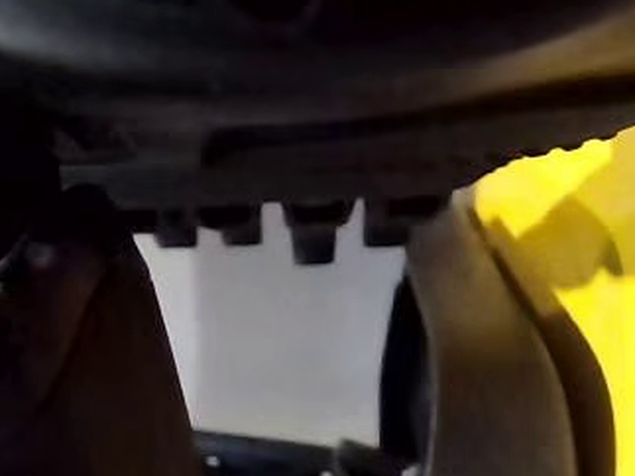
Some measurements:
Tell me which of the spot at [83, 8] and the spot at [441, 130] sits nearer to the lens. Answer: The spot at [83, 8].
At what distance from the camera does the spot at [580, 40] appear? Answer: About 6.1cm.
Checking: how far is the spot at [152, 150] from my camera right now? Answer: About 6.7cm.
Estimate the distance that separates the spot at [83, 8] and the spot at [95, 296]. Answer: About 2.7cm.
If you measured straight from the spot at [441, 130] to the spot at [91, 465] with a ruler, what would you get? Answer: About 5.2cm.
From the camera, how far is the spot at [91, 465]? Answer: About 5.5cm.
